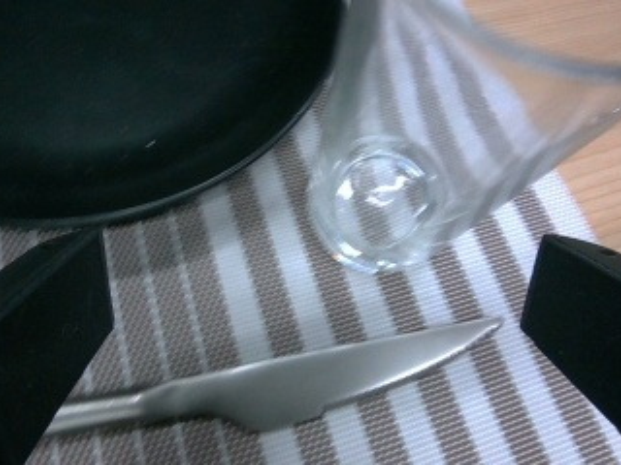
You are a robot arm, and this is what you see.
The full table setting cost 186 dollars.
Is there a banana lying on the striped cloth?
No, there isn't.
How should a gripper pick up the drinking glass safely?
Gently, with light, even pressure.
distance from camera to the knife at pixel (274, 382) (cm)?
~14.0cm
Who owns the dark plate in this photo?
The photo doesn't show who owns the plate, so I can't tell.
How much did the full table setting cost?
The full table setting cost 186 dollars.
